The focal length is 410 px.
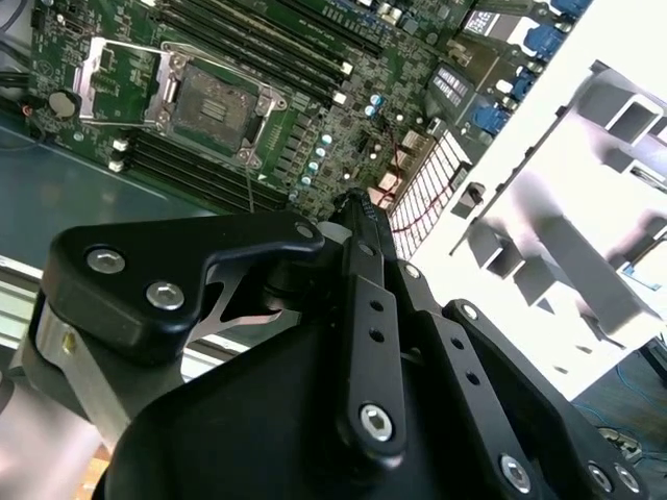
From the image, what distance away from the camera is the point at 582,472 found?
77 mm

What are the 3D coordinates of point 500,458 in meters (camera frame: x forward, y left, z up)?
(0.067, -0.028, -0.035)

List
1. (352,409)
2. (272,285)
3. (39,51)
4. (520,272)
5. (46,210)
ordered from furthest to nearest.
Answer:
1. (520,272)
2. (39,51)
3. (46,210)
4. (272,285)
5. (352,409)

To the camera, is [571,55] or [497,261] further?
[497,261]

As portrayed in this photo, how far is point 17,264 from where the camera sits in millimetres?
237

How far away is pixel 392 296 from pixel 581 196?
351 mm

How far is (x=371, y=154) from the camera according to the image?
0.34m

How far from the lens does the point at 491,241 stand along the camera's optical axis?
1.242 feet

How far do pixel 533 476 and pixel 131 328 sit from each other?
71mm

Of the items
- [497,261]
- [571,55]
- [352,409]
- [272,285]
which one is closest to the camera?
[352,409]

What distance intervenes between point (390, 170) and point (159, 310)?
0.28 metres

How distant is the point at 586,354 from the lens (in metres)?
0.49

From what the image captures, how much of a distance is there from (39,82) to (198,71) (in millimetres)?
134

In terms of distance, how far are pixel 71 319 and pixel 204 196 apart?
313 millimetres

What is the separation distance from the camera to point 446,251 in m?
0.22

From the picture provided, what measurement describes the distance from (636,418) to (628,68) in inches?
81.02

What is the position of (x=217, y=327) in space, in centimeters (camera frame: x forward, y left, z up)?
(10.1, 2.8, -2.0)

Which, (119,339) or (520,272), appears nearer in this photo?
(119,339)

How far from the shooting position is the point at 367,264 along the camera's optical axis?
0.379ft

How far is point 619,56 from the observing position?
31.7cm

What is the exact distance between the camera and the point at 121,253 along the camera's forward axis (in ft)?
0.26

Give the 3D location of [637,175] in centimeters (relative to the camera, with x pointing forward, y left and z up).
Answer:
(34.1, -25.5, 6.0)

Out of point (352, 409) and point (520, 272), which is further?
point (520, 272)
